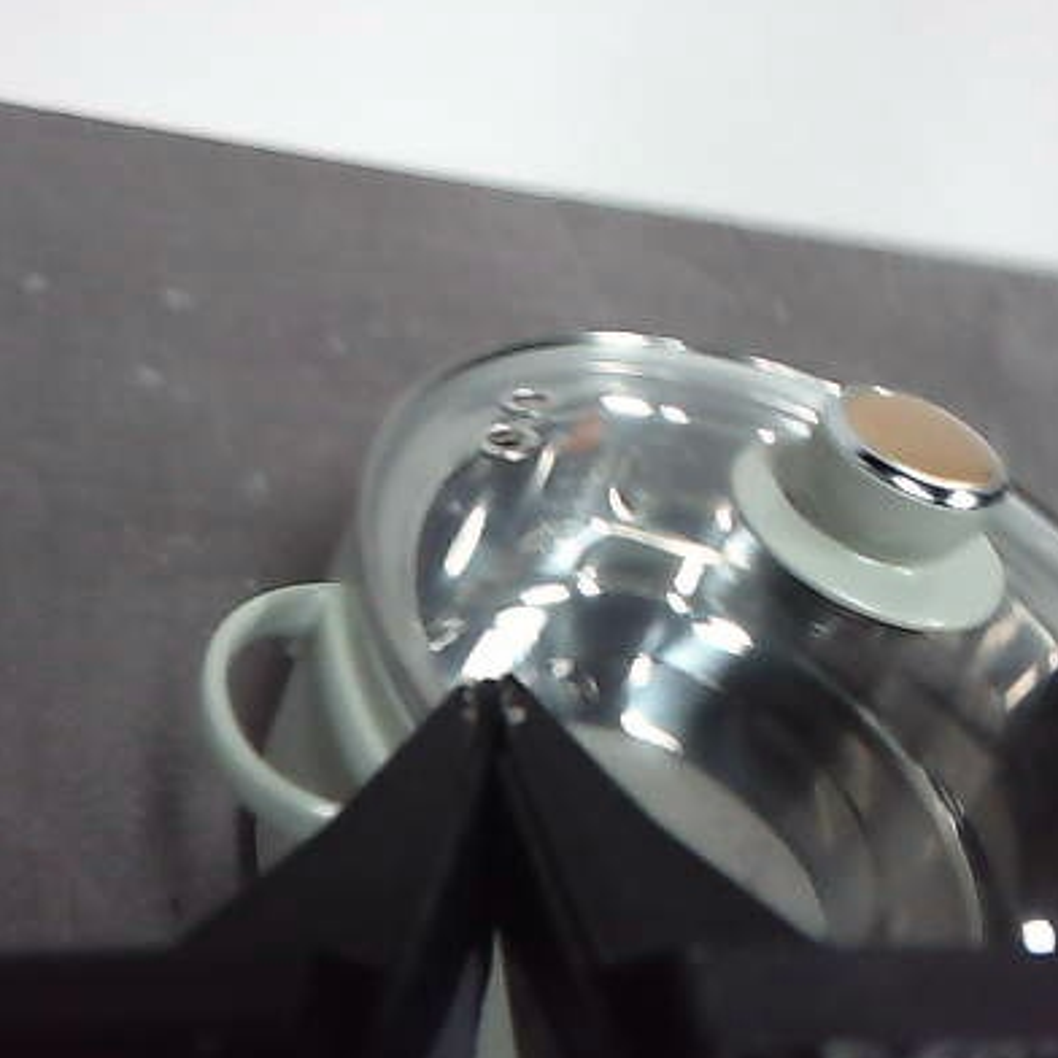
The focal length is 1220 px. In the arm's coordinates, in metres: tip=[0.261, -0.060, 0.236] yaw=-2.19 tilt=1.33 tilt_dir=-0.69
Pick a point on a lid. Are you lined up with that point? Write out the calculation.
Lid: at (686, 603)
Spot straight below the gripper: below the picture
Offset right in the picture: about 0.103 m
Offset up in the picture: about 0.199 m
Picture right, in the arm's axes = (cos(yaw), sin(yaw)) = (cos(-2.19), sin(-2.19)) = (-0.580, -0.814)
Picture up, in the arm's axes = (-sin(yaw), cos(yaw)) = (0.814, -0.580)
Move = offset right * picture right + offset up * picture up = 0.103 * (-0.580, -0.814) + 0.199 * (0.814, -0.580) = (0.102, -0.199) m
Target = tip + move = (0.261, -0.060) + (0.102, -0.199) = (0.363, -0.259) m
Distance to move = sqrt(0.102^2 + (-0.199)^2) = 0.224 m
Lined up (within 0.02 m)? 0.224 >= 0.02, so no
